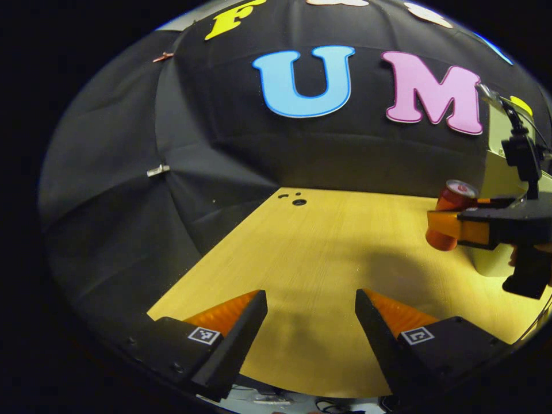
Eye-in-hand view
Prompt: How distant is pixel <202, 117> from the yellow table at <312, 253>?
1. 74.6 centimeters 2. 119.7 centimeters 3. 191.9 centimeters 4. 46.5 centimeters
Response: 1.

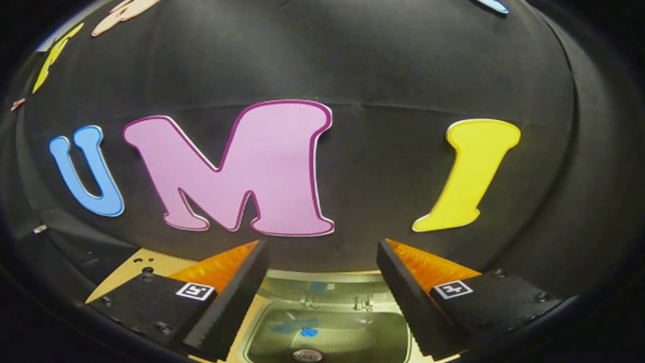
Prompt: How distant is pixel <298, 180> from pixel <254, 23>?
1. 28.4 centimeters 2. 89.9 centimeters 3. 16.0 centimeters 4. 50.5 centimeters
Response: 1.

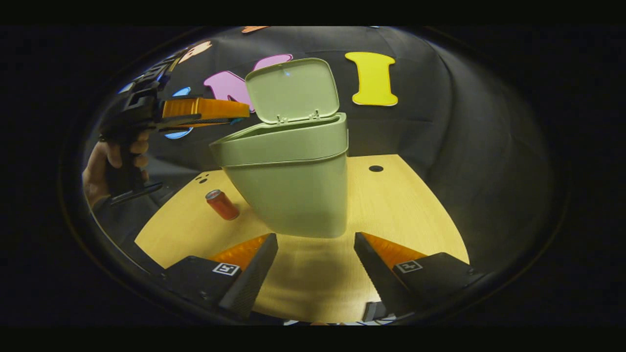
Prompt: How distant is the pale wooden desk at <400, 205> from pixel <303, 80>?
1. 91.8 centimeters 2. 188.8 centimeters 3. 44.6 centimeters 4. 388.3 centimeters
Response: 3.

